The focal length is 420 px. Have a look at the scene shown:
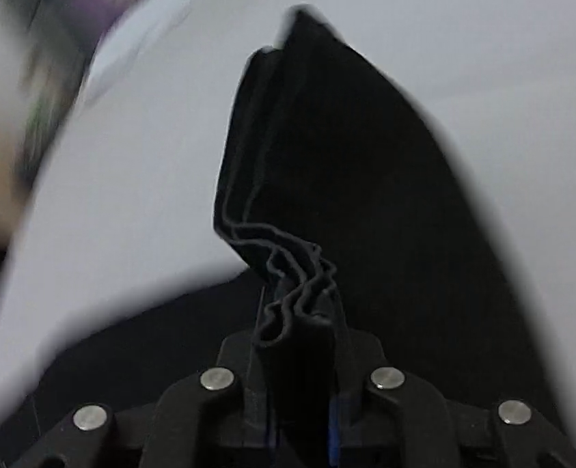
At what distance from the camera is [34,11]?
160.4 centimetres

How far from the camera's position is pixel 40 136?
186.8 centimetres

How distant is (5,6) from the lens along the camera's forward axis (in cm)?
156.9

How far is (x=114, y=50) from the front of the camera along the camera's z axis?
1.428 m

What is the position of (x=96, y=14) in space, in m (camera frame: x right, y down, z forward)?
(-0.839, -0.920, 1.498)

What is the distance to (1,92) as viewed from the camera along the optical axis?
72.82 inches

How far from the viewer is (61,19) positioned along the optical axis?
1.660m

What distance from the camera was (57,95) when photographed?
1.907m

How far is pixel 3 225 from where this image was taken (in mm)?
1674

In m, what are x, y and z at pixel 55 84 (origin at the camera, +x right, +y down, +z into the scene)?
(-1.228, -0.750, 1.864)

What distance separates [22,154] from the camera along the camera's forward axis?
200.3 cm
